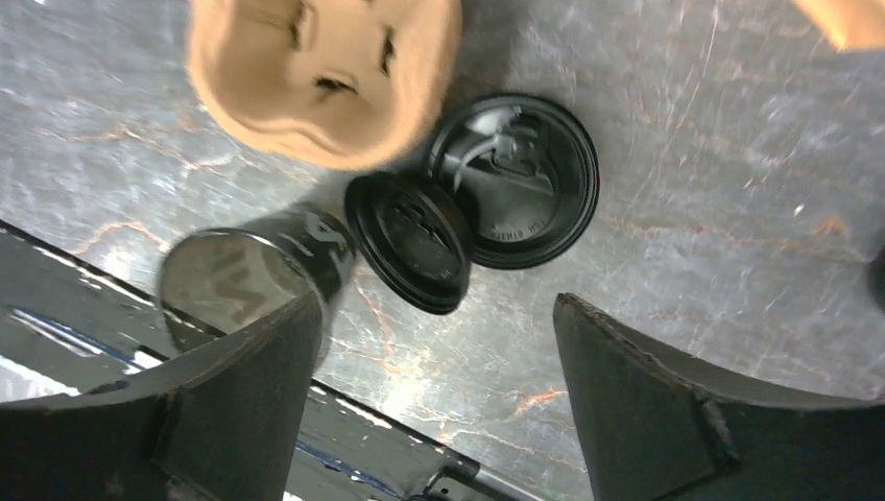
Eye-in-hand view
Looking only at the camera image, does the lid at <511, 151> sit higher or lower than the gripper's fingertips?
higher
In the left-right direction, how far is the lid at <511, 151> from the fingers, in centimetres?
right by 3.9 cm
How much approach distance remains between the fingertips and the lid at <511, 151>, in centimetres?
11.0 cm
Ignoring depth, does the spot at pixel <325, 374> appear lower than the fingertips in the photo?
yes
